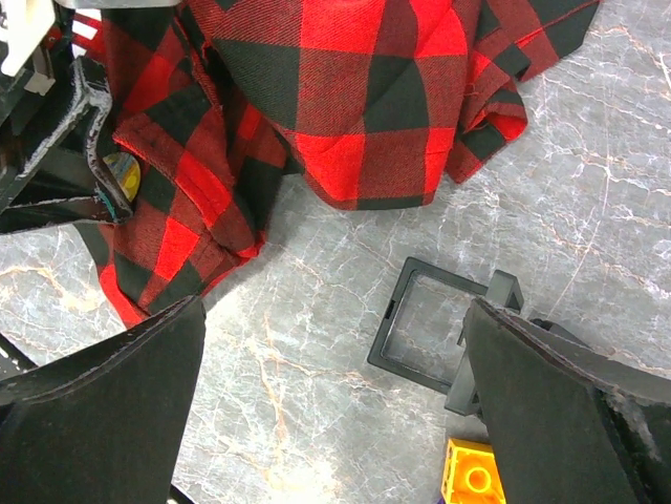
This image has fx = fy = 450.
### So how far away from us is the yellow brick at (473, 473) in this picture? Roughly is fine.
25 centimetres

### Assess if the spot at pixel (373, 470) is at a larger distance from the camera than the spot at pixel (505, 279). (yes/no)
yes

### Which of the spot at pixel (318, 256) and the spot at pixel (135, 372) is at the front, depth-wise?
the spot at pixel (135, 372)

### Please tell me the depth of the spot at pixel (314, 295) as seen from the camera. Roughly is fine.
29 centimetres

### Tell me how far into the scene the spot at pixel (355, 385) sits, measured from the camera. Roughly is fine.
28 centimetres

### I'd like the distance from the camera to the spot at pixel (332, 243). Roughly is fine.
29 centimetres

